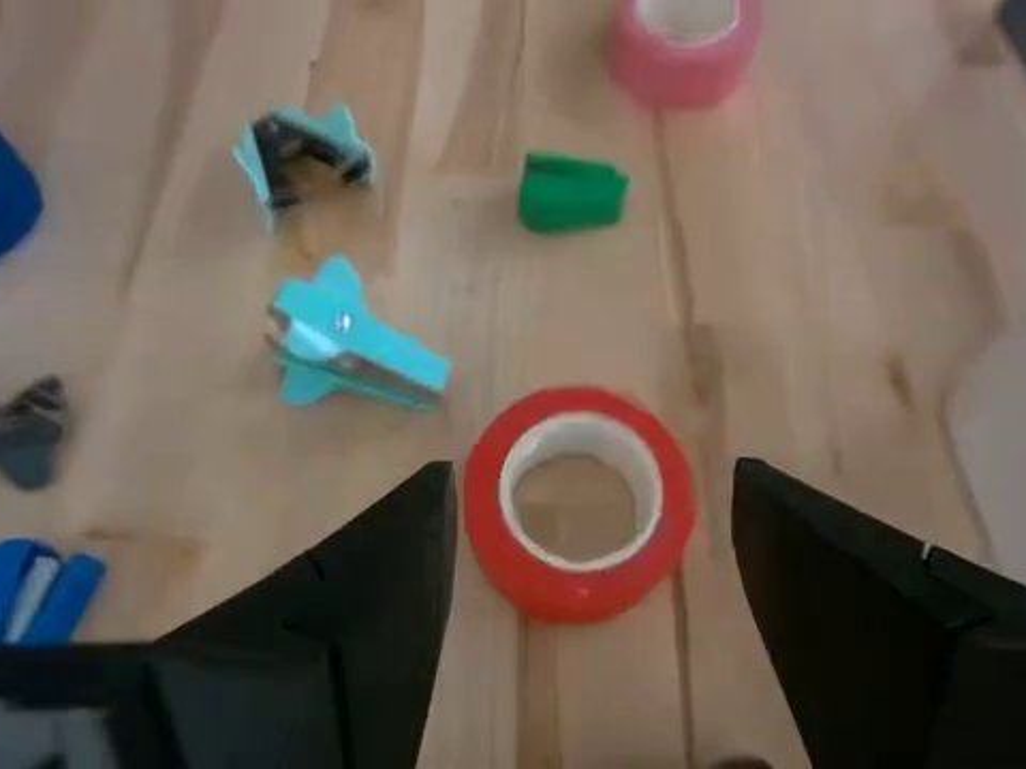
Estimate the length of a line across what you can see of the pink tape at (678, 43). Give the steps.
Physical size ≈ 5.7 cm
Opposite edges: (612, 54), (753, 54)
Size in the image = 753 - 612 = 141 px
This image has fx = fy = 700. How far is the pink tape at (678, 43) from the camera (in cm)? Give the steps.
Depth = focal length * physical size / size in the image = 700 * 5.7 / 141 = 28.3 cm
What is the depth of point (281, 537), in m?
0.197
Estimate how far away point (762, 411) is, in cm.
22.6
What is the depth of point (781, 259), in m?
0.255
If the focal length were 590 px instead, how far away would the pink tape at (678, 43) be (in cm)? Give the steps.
Depth = focal length * physical size / size in the image = 590 * 5.7 / 141 = 23.9 cm
